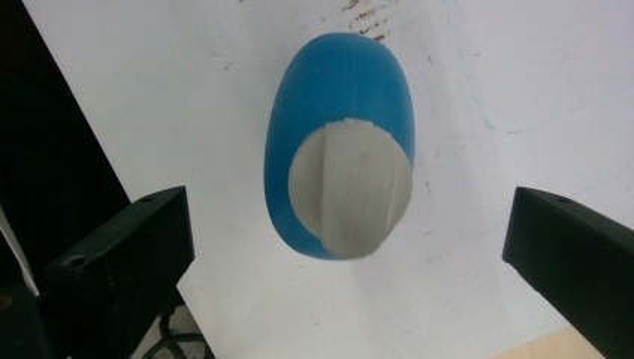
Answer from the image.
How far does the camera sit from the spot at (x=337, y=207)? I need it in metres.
Looks like 0.08 metres.

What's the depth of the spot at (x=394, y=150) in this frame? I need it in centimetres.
It's about 8 centimetres away.

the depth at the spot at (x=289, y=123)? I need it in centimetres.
It's 10 centimetres away.

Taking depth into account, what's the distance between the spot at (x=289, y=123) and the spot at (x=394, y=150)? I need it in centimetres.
About 4 centimetres.

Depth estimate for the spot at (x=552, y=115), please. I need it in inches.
Somewhere near 11 inches.

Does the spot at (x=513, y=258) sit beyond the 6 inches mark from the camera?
no

